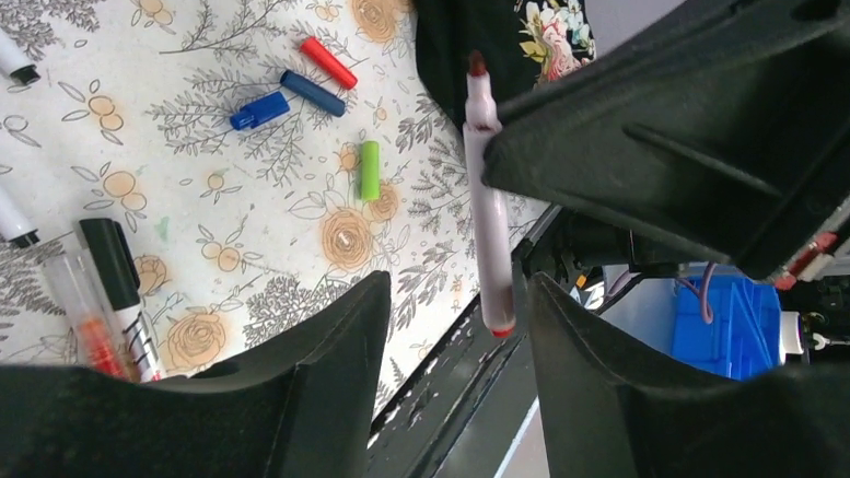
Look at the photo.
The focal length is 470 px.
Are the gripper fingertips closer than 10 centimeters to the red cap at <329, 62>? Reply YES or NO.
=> NO
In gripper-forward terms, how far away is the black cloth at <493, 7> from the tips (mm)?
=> around 308 millimeters
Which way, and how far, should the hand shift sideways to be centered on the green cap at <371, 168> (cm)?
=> 6.2 centimeters to the left
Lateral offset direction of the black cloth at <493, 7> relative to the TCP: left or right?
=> right
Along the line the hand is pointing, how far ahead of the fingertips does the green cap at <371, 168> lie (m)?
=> around 0.150 meters
